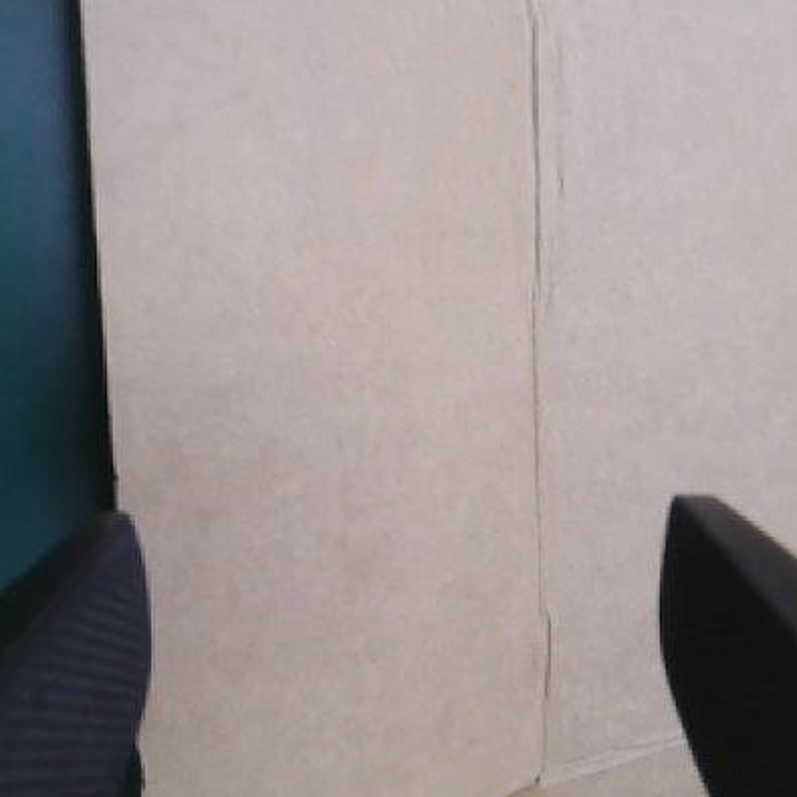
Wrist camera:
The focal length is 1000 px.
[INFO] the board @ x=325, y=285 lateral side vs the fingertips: left
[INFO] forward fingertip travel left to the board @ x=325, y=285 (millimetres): 108
